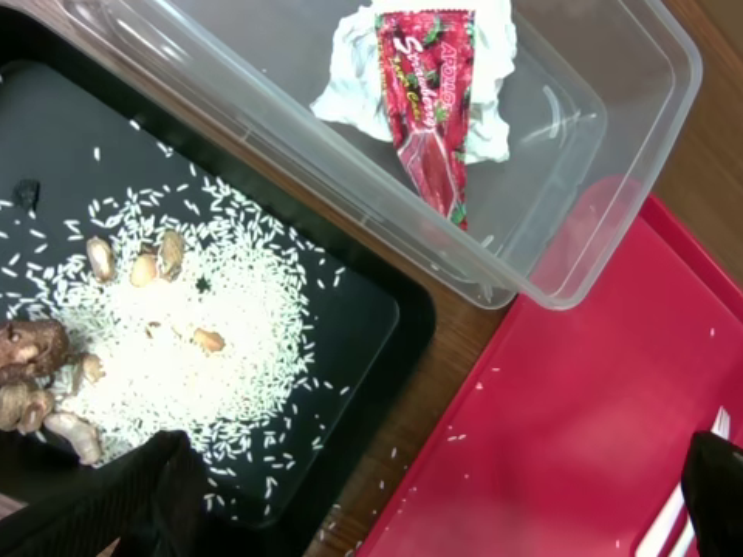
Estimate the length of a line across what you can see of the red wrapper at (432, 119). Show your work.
Physical size ≈ 4.8 cm
Endpoints: (389, 119), (468, 119)
Size in the image = 468 − 389 = 79 px
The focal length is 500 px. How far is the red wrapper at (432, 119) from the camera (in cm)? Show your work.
Distance from the camera = focal length × physical size ÷ size in the image = 500 × 4.8 ÷ 79 = 30.4 cm
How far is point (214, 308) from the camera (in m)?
0.287
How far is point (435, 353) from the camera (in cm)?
34.6
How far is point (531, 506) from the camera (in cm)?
37.9
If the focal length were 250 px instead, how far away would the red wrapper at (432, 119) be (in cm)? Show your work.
Distance from the camera = focal length × physical size ÷ size in the image = 250 × 4.8 ÷ 79 = 15.2 cm
